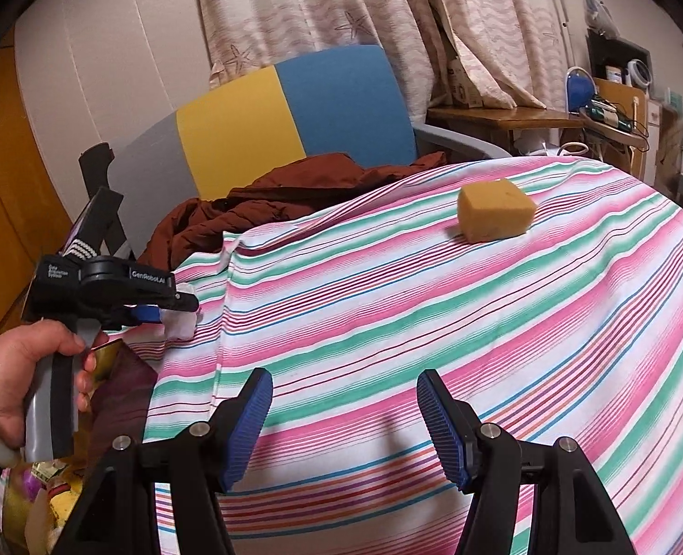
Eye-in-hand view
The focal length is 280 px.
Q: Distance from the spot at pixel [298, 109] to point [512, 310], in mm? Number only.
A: 858
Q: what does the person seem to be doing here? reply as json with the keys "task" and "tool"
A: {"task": "picking up or moving a small pale object over a bed", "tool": "hand-held gripper"}
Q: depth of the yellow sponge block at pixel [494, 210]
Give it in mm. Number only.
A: 242
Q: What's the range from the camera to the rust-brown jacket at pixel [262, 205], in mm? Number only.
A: 509
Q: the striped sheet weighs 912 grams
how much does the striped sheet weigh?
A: 912 grams
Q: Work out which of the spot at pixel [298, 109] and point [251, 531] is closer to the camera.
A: point [251, 531]
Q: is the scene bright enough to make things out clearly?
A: yes, it's well lit
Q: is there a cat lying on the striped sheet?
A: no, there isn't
